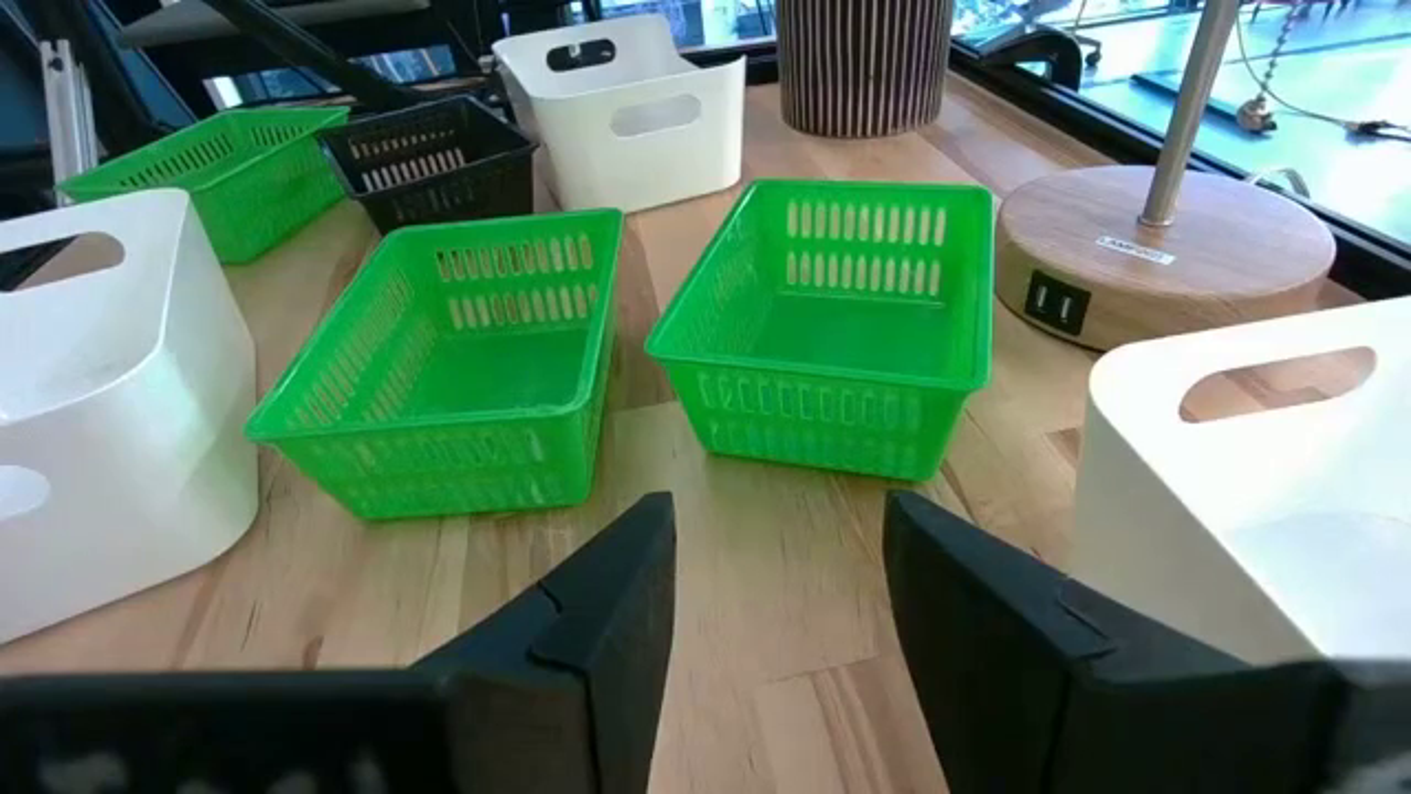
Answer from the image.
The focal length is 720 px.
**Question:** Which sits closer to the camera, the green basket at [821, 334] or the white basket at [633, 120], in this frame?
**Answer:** green basket

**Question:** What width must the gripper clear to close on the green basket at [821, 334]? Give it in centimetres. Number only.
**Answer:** 11.4

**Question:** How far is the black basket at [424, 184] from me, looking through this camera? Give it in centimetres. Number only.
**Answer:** 40.6

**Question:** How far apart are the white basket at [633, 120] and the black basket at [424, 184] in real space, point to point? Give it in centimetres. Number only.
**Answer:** 12.9

